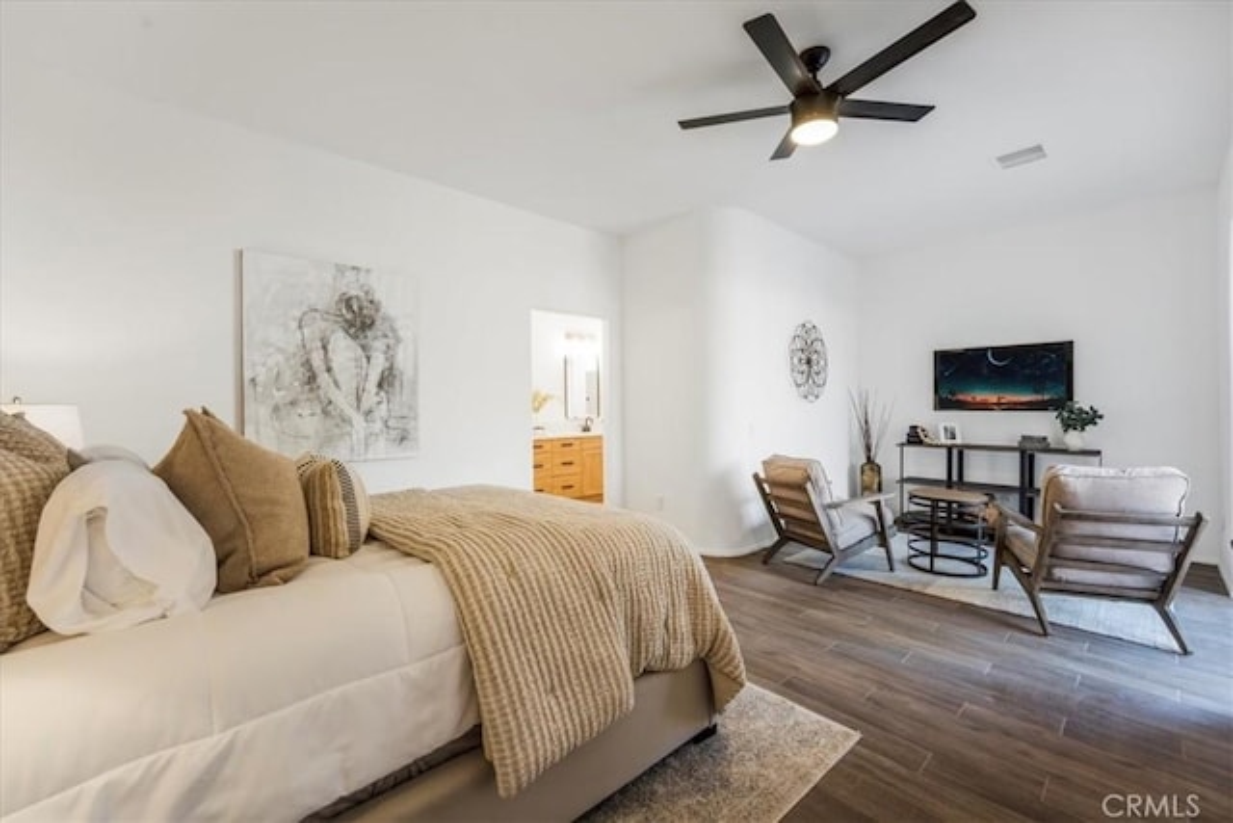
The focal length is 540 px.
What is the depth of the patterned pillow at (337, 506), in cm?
162.4
